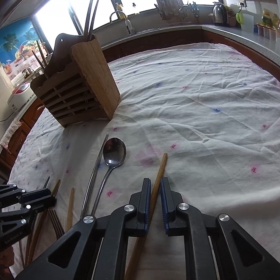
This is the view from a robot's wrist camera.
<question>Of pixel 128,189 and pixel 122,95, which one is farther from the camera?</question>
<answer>pixel 122,95</answer>
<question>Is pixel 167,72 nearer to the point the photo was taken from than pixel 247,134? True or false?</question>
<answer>False.</answer>
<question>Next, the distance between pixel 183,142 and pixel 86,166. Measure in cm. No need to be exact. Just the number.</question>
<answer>13</answer>
